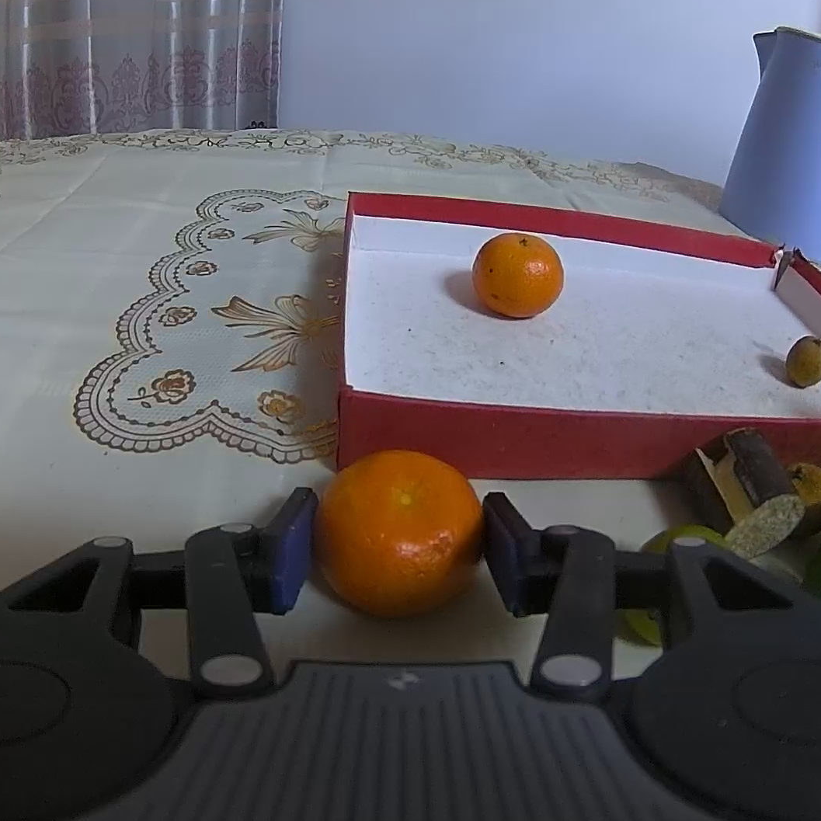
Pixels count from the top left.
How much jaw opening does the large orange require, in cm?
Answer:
3.9 cm
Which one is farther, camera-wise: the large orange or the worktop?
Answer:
the worktop
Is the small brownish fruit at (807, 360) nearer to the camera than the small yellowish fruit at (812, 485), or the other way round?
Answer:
the small yellowish fruit
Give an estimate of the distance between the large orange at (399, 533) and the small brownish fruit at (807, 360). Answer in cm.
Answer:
25.3 cm
